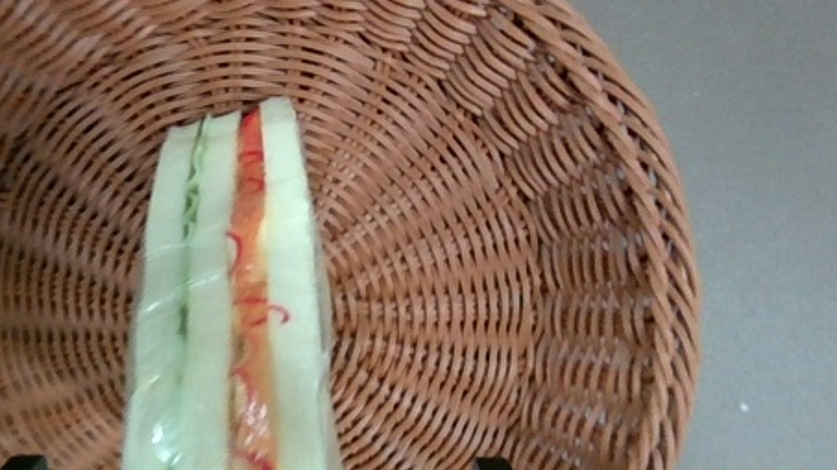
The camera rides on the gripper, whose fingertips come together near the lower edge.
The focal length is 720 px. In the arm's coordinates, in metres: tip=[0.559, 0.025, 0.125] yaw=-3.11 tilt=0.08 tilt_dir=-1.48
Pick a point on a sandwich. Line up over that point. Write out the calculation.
Sandwich: at (228, 359)
Spot straight below the gripper: (267, 457)
Offset right in the image ≈ -0.011 m
Offset up in the image ≈ 0.019 m
Image right, in the arm's axes = (cos(yaw), sin(yaw)) = (cos(-3.11), sin(-3.11)) = (-1.000, -0.032)
Image up, in the arm's axes = (-sin(yaw), cos(yaw)) = (0.032, -1.000)
Move = offset right × image right + offset up × image up = -0.011 × (-1.000, -0.032) + 0.019 × (0.032, -1.000) = (0.012, -0.019) m
New position = tip + move = (0.559, 0.025) + (0.012, -0.019) = (0.571, 0.006) m
Distance to move = √(0.012² + (-0.019)²) = 0.022 m
Lined up before moving (within 0.02 m)? 0.022 ≥ 0.02, so no
